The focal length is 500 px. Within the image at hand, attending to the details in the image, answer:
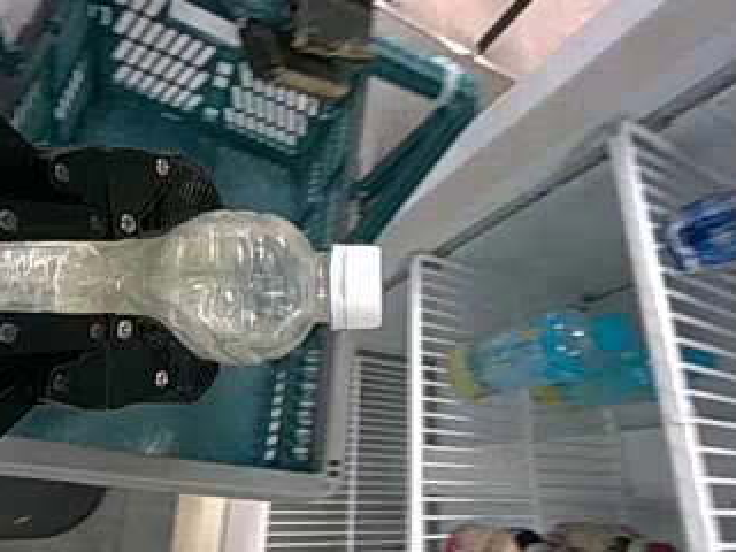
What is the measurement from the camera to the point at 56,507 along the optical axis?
2.699 ft

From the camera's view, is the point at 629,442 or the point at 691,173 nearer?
the point at 691,173

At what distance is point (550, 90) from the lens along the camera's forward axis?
36.8 cm

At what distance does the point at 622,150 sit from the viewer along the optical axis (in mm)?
367

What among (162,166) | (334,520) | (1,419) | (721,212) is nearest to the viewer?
(1,419)

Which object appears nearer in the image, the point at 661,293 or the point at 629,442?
the point at 661,293

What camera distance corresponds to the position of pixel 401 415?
109.0cm

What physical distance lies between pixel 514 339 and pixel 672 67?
26.7cm

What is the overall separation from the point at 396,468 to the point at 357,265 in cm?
95.3

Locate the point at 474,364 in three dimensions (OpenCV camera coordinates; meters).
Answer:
(0.114, 0.094, 0.531)

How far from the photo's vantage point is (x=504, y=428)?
0.777 meters

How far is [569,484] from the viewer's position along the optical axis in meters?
0.692

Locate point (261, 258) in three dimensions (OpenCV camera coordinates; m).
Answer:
(-0.037, -0.006, 0.175)

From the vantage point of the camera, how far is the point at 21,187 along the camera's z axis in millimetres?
139

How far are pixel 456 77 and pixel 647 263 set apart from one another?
0.689ft

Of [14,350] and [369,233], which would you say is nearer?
[14,350]

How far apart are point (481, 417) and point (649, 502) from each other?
0.804ft

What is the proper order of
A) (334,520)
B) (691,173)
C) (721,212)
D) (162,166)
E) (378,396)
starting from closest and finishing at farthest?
(162,166)
(721,212)
(691,173)
(334,520)
(378,396)

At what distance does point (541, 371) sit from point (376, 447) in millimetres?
653

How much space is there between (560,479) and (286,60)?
2.336 ft

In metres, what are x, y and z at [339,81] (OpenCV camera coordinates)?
(-0.010, -0.070, 0.180)

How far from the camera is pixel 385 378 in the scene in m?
1.101

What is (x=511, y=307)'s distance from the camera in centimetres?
69.2
